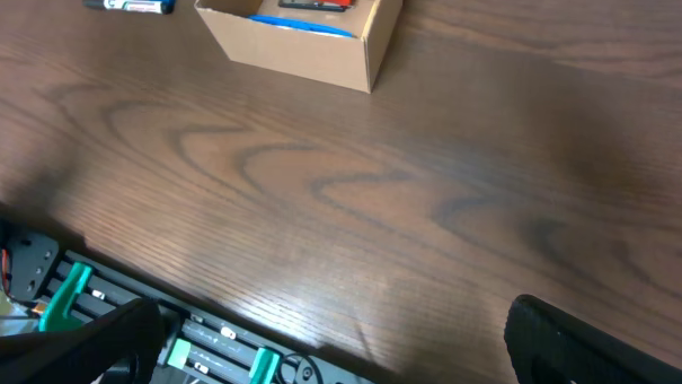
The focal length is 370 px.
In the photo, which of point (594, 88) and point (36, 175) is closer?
point (594, 88)

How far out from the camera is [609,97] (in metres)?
0.399

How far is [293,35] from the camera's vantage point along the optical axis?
0.366m

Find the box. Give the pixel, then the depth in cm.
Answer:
(300, 55), 40.2 cm

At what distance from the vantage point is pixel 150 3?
0.493 m

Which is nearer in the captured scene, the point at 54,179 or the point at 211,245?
the point at 211,245

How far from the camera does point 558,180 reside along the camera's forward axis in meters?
0.382

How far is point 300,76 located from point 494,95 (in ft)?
0.749

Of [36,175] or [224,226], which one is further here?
[36,175]

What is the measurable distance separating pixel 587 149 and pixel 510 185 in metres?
0.090

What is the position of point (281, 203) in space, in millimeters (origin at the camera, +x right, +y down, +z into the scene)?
(-67, 13, 410)

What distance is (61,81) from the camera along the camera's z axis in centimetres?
49.5

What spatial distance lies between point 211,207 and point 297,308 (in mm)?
152

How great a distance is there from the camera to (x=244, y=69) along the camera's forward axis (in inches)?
18.28

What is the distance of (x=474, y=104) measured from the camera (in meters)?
0.415

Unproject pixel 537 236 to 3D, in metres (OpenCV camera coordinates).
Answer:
(0.196, 0.044, 0.370)

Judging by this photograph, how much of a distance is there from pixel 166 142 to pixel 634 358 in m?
0.478

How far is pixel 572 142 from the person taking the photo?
39.1cm
